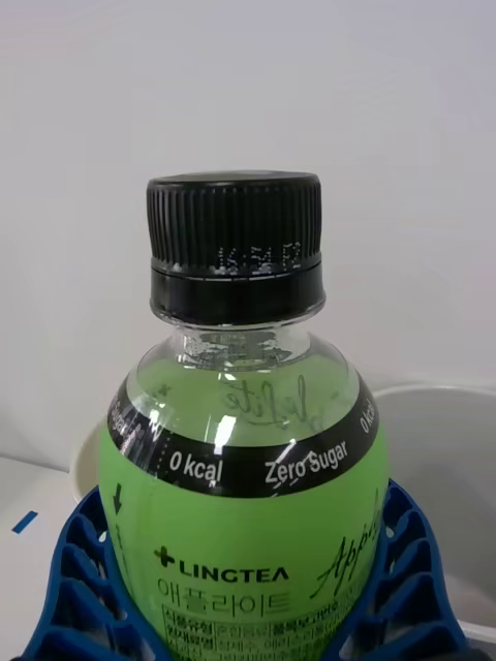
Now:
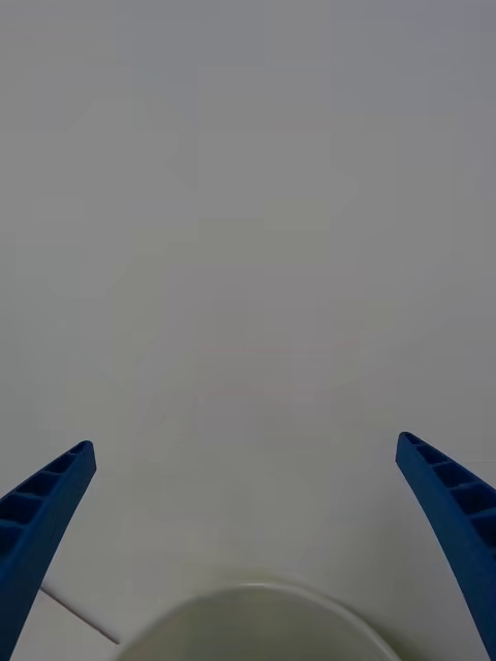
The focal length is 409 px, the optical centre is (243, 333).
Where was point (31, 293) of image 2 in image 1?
[0, 208]
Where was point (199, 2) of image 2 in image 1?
out of view
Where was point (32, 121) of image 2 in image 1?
out of view
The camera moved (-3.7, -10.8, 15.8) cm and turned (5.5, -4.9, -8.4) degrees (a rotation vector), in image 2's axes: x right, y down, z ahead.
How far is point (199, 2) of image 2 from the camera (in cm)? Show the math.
Match in image 1: out of view, so can't triangulate
Estimated depth ≈ 30.2 cm
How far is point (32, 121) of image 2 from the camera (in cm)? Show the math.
Match in image 1: out of view, so can't triangulate
Estimated depth ≈ 38.0 cm
